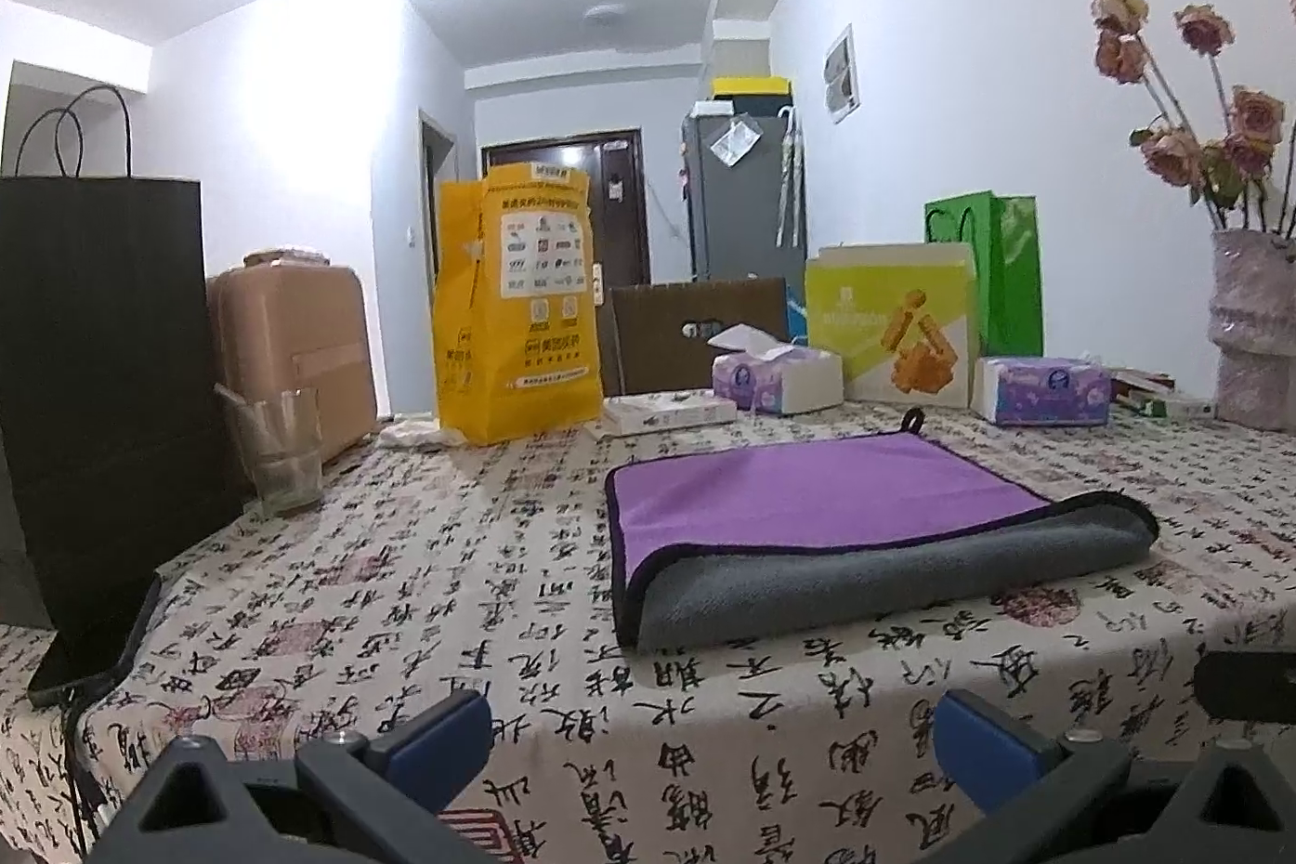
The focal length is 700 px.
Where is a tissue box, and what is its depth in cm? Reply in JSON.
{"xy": [772, 377], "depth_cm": 76.0}
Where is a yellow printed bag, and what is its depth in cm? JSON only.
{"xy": [514, 294], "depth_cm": 68.9}
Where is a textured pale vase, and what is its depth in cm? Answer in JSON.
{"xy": [1252, 310], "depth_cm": 59.6}
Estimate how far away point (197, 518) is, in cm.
47.6
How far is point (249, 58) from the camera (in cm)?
214.8
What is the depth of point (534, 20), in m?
3.303
